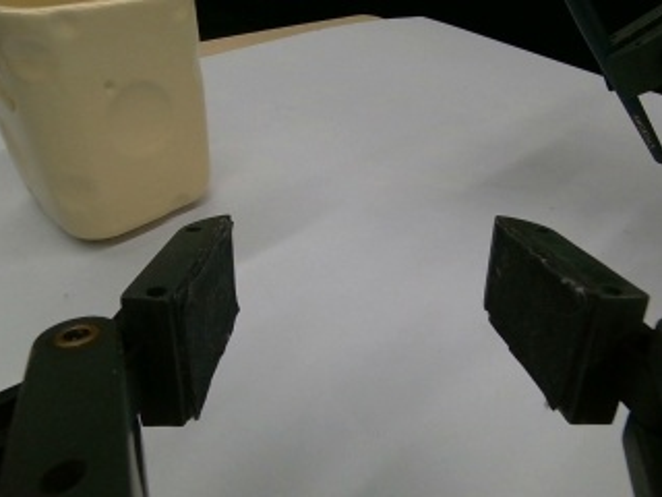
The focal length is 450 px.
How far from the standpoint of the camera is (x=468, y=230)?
0.262m

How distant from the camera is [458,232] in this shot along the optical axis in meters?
0.259

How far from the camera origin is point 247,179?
28.4cm

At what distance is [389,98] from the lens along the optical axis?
396mm

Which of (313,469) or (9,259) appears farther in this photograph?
(9,259)

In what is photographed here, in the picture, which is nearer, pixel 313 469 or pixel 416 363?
pixel 313 469

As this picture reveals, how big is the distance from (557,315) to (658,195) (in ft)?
0.986

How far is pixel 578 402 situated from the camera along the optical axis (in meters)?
0.078

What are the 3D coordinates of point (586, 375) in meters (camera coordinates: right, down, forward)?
(0.043, 0.022, 0.076)

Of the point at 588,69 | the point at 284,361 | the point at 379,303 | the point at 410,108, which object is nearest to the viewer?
the point at 284,361

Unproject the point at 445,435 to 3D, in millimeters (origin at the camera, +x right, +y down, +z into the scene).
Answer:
(43, 70, 167)

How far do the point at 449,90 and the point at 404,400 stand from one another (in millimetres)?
332

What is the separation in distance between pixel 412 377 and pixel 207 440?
0.083 m

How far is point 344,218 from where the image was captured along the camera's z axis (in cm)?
26.2

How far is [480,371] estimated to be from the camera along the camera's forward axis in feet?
0.622

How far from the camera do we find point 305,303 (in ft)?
0.690
